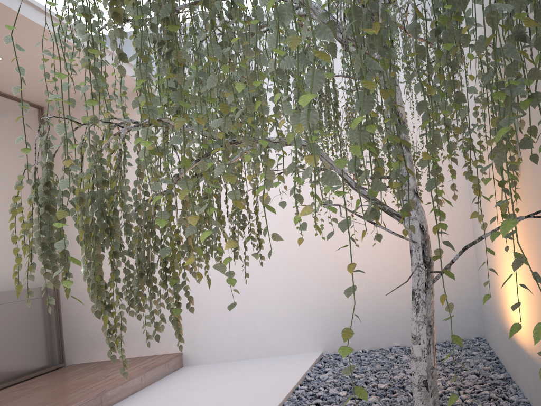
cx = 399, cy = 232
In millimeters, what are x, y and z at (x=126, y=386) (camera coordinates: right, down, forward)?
(-2000, 1147, 3331)

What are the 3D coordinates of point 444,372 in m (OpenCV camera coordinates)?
(0.36, 0.98, 3.12)

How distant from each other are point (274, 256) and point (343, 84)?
5.55ft

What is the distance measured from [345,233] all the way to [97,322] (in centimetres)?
247

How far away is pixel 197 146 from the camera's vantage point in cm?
416

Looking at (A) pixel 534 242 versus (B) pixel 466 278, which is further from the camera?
(B) pixel 466 278

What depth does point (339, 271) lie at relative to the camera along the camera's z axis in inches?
161

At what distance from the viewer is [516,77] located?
1.04 meters

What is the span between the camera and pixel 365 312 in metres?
4.06

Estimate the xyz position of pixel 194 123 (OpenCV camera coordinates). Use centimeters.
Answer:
(-106, -57, 233)

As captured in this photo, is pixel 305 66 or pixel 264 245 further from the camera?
pixel 264 245

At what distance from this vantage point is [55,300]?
4.16m

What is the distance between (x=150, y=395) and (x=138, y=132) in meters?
2.72

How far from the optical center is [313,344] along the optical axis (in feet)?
13.4

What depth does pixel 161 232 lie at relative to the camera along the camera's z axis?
1508 millimetres

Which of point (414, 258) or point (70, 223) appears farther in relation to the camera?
point (70, 223)

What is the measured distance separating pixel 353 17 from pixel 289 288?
12.0 ft

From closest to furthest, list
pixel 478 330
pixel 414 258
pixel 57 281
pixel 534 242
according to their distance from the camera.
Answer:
pixel 57 281
pixel 414 258
pixel 534 242
pixel 478 330

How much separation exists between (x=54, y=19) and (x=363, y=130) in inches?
139

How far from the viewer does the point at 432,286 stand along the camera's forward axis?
1.68 meters

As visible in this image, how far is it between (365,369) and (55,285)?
8.03ft

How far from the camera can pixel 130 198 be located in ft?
5.07

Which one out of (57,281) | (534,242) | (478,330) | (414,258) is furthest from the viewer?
(478,330)
